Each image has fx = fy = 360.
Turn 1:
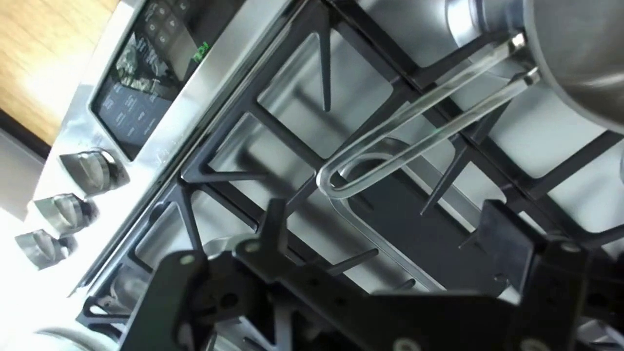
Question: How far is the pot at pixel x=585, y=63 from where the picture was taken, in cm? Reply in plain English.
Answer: The camera is 26.2 centimeters from the pot at pixel x=585, y=63.

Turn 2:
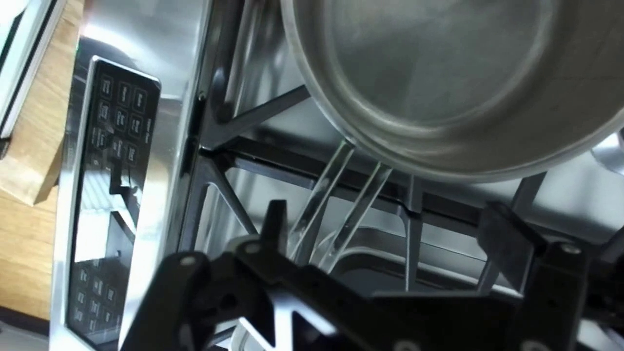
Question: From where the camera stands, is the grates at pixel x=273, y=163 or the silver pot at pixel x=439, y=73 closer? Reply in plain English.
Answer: The silver pot is nearer.

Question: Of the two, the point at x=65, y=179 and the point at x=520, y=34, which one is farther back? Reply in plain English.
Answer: Probably the point at x=65, y=179.

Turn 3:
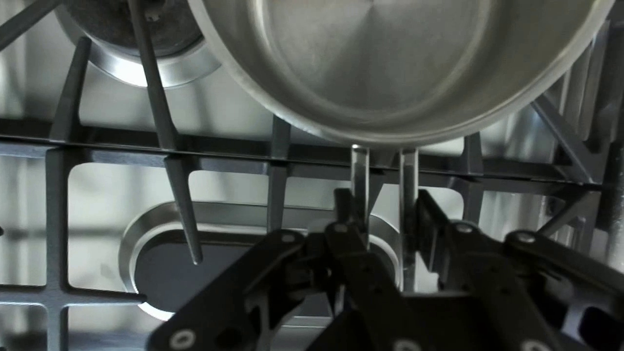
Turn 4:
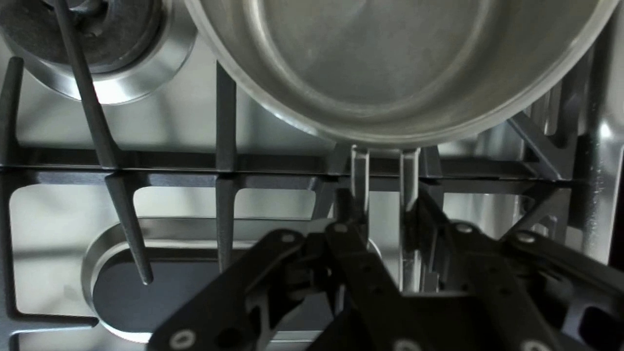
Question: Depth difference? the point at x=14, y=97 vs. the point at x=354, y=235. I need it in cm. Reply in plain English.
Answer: 10.8 centimeters farther.

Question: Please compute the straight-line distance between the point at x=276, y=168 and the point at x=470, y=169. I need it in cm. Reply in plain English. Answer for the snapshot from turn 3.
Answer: Roughly 14.5 centimeters.

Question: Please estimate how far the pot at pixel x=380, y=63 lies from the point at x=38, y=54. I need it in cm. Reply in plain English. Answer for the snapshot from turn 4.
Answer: Around 24.8 centimeters, point to point.

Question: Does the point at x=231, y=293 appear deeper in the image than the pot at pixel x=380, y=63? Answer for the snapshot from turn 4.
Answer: no

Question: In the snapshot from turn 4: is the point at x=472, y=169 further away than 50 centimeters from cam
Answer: no

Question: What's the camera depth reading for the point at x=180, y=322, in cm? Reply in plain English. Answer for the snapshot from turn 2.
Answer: Estimated at 8.4 centimeters.

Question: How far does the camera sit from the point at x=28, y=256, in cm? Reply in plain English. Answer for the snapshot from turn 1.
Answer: I'd say 39.5 centimeters.

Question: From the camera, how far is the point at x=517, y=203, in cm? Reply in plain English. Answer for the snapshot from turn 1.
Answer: About 32.4 centimeters from the camera.

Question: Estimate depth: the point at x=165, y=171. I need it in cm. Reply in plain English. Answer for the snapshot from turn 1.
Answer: Maybe 37.0 centimeters.

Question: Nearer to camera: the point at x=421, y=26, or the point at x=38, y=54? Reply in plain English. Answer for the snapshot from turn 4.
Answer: The point at x=421, y=26, it seems.

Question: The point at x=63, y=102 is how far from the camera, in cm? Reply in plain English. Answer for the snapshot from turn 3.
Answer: Approximately 23.7 centimeters.

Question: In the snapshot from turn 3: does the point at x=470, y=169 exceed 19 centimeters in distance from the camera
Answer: yes

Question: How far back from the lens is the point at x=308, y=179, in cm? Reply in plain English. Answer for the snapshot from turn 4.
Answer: About 27.0 centimeters from the camera.

